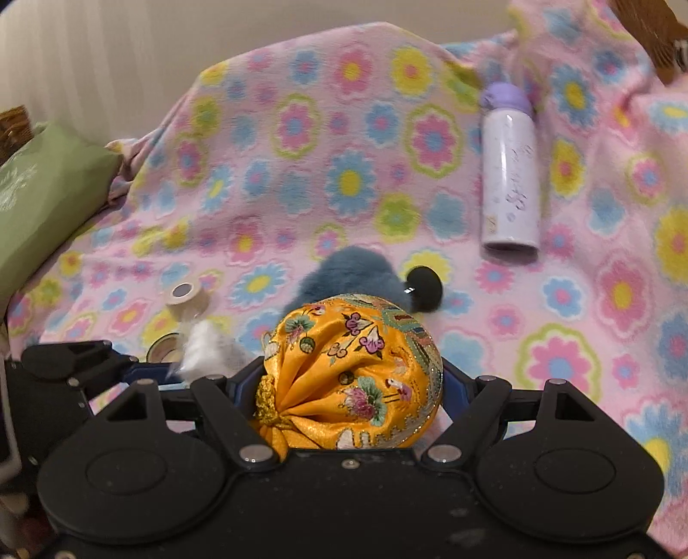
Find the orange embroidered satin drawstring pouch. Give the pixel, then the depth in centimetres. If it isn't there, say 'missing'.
(353, 369), 10.6 cm

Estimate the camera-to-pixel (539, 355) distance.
About 20.2 cm

